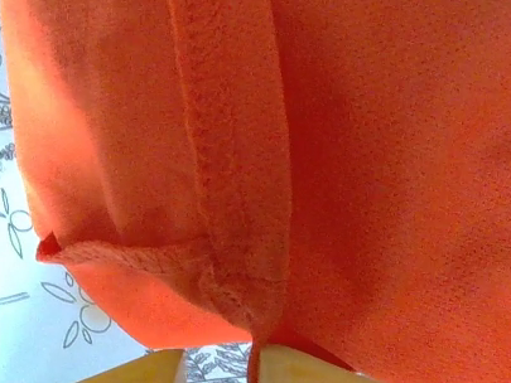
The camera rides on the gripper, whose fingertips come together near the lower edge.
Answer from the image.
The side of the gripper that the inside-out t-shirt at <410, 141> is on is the right.
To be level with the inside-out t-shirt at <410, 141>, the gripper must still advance 4 centimeters.
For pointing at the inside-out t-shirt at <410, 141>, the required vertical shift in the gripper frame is up.
